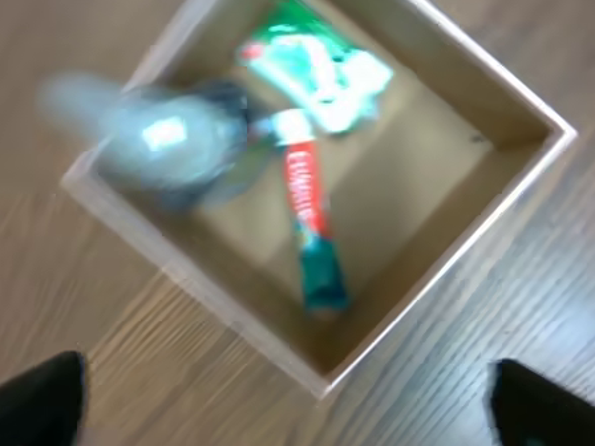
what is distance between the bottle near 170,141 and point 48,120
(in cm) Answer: approx. 23.5 centimeters
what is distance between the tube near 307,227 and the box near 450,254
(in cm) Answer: approx. 11.9 centimeters
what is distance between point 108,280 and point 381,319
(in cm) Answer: approx. 23.1 centimeters
